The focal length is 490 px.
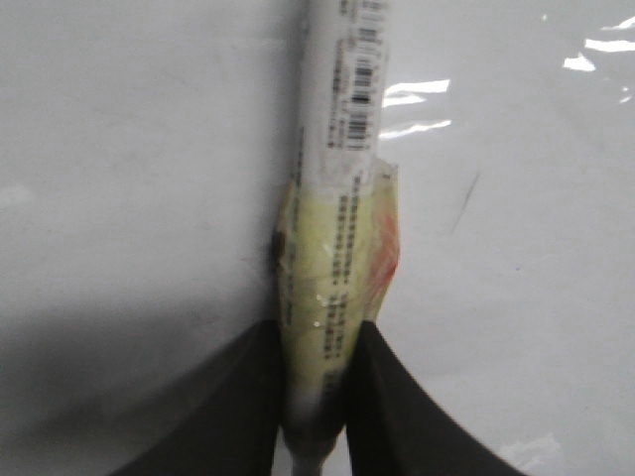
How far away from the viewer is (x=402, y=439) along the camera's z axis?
0.226ft

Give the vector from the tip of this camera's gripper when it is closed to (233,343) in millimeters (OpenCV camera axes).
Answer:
(-20, -3, 1)

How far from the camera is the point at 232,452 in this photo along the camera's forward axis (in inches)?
2.57

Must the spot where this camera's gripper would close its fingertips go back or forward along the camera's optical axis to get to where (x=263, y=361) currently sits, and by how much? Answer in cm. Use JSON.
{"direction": "back", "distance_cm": 2.5}

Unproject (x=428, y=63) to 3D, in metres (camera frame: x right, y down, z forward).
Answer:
(0.025, -0.035, 0.111)

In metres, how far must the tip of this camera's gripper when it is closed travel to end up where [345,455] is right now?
0.030

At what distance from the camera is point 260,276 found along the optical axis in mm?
113

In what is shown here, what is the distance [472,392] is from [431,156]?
0.236ft

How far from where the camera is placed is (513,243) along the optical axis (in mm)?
129

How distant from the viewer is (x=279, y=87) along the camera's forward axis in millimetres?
102

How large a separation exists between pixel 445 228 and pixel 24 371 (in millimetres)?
105

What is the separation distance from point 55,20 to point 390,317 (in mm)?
100

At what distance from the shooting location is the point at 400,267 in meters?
0.125

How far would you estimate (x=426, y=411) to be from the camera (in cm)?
7.7

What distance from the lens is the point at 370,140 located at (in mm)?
84

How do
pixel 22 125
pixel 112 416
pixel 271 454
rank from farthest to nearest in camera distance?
1. pixel 112 416
2. pixel 22 125
3. pixel 271 454

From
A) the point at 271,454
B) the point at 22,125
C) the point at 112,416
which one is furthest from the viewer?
the point at 112,416

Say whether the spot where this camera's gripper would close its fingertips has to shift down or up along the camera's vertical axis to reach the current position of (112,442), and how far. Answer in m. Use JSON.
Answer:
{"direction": "down", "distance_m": 0.022}

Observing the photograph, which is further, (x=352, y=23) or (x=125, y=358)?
(x=125, y=358)

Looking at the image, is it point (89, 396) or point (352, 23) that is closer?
point (352, 23)

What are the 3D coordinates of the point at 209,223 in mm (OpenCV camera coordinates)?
(-24, 1, 109)

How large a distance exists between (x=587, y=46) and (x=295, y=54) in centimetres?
7.1

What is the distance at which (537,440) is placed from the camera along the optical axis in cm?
15.3

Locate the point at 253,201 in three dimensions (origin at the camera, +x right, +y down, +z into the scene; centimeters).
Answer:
(-1.4, -0.4, 10.9)

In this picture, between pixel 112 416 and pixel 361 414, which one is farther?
pixel 112 416

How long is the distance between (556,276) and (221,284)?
90mm
